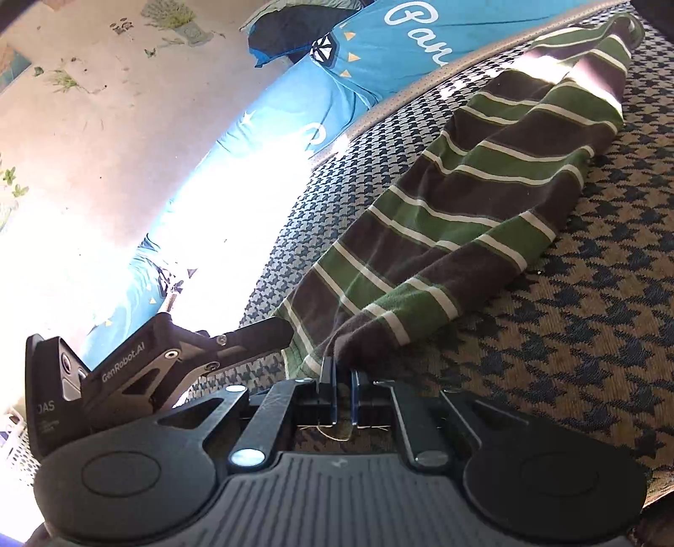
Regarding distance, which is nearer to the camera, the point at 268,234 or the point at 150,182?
the point at 268,234

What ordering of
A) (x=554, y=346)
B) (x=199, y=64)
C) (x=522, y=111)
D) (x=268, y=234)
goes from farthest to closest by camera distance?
(x=199, y=64), (x=268, y=234), (x=522, y=111), (x=554, y=346)

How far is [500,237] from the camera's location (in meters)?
0.16

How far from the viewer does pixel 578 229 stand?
0.478ft

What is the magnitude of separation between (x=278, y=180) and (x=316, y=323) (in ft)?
1.42

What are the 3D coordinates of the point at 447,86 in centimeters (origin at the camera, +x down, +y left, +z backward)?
(-29.8, -15.8, -36.3)

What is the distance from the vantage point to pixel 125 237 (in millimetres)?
883

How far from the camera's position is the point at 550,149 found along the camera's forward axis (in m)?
0.18

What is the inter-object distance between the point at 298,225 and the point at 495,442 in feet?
1.35

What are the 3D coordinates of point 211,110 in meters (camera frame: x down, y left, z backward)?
(-0.787, 0.549, -1.112)

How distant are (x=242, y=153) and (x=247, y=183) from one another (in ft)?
0.22

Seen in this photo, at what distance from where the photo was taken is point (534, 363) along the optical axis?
0.13 meters

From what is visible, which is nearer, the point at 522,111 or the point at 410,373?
the point at 410,373

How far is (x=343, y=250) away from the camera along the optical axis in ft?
0.97

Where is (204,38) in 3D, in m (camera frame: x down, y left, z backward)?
(-1.268, 0.672, -1.077)

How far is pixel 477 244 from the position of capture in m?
0.17

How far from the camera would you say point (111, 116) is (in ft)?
2.69

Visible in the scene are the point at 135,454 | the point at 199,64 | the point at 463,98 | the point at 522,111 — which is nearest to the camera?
the point at 135,454

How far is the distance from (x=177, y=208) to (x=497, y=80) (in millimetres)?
738

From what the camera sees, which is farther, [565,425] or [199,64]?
[199,64]

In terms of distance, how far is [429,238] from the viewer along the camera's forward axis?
22.7 cm

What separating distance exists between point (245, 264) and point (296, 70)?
367 millimetres

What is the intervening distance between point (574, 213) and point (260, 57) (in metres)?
1.39
